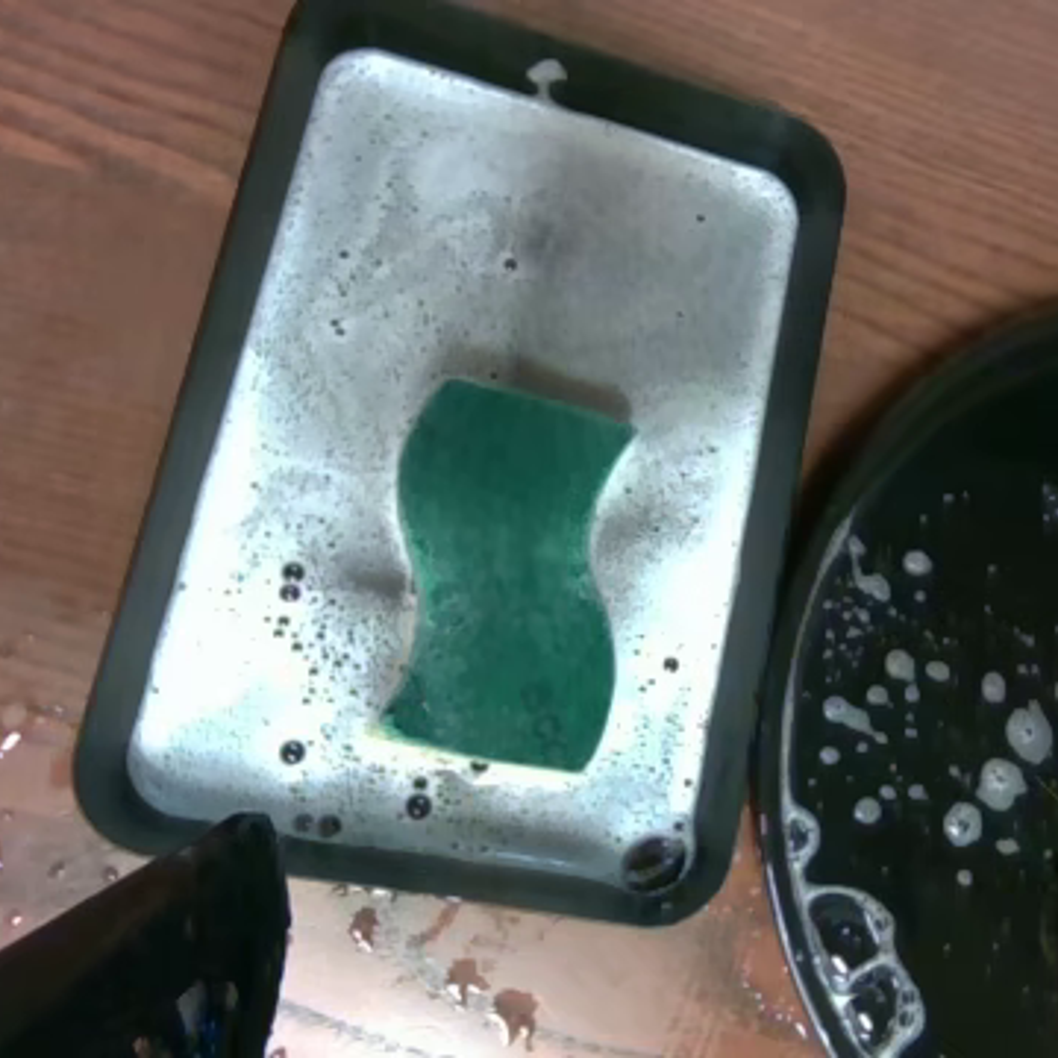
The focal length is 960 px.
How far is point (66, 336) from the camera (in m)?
0.300
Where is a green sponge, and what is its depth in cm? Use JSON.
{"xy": [506, 459], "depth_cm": 29.3}
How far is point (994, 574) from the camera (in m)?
0.356
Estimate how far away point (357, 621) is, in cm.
29.9
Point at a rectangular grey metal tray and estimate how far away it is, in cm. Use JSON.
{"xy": [533, 221], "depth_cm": 33.0}
